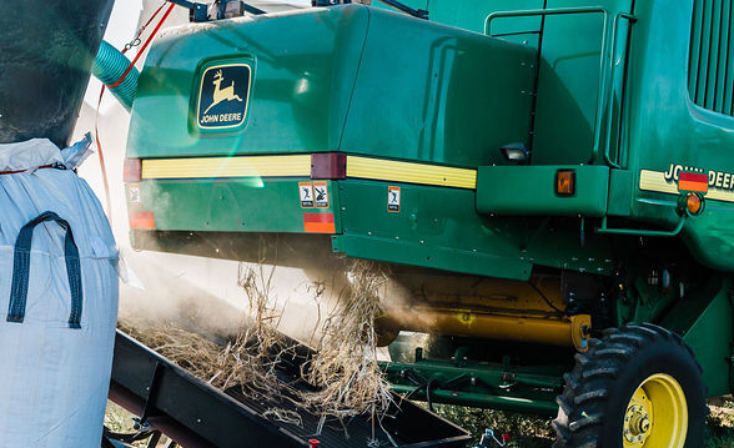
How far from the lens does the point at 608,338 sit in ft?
17.2

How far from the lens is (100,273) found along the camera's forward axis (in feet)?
13.7

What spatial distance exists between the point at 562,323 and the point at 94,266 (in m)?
2.71

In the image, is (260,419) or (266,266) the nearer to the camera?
(260,419)

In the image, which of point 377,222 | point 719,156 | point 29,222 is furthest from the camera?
point 719,156

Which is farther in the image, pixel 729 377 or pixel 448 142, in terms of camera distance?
pixel 729 377

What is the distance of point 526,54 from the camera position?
218 inches

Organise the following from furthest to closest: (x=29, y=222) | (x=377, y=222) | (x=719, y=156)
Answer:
1. (x=719, y=156)
2. (x=377, y=222)
3. (x=29, y=222)

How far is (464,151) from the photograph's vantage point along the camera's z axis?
17.0 ft

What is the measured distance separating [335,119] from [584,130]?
1.40 metres

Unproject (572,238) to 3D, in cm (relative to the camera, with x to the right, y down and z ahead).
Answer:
(107, 8, 557)

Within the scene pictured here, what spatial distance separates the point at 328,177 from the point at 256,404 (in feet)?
3.58

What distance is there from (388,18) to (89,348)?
1932 mm

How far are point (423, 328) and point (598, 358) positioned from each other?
149cm

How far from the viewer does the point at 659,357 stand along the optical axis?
208 inches

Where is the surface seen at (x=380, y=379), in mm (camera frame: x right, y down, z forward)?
(62, 744, 5125)

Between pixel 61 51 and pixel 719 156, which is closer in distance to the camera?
pixel 61 51

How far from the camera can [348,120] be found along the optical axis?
15.3 ft

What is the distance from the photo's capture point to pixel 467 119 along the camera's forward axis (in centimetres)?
518

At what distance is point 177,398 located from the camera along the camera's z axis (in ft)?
15.9

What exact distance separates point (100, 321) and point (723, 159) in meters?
3.47

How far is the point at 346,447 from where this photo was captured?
4821 mm

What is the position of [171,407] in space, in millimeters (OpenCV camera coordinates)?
(-881, 829, 4891)
